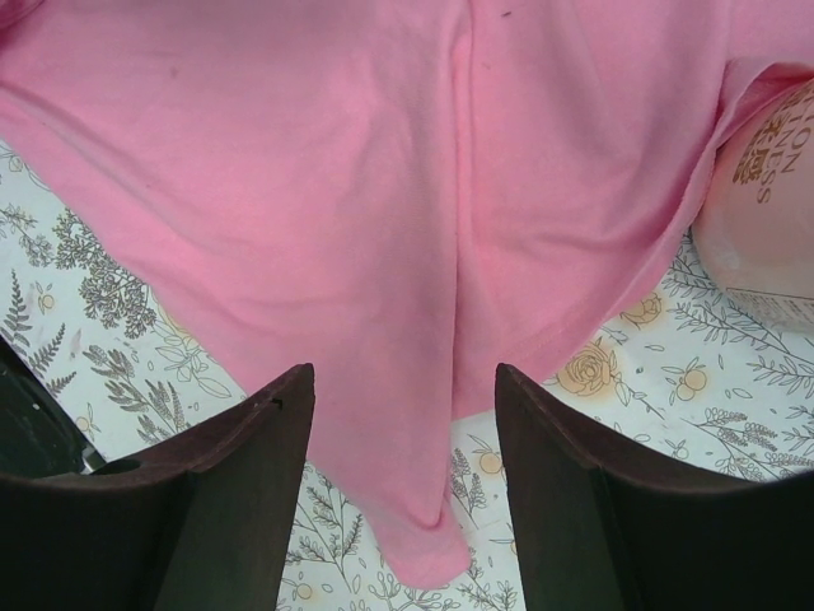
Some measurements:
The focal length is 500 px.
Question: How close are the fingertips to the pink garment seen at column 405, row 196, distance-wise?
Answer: Roughly 11.5 cm.

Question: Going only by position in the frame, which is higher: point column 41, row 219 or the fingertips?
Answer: Point column 41, row 219.

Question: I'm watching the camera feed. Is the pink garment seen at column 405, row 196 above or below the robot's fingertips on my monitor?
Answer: Above.

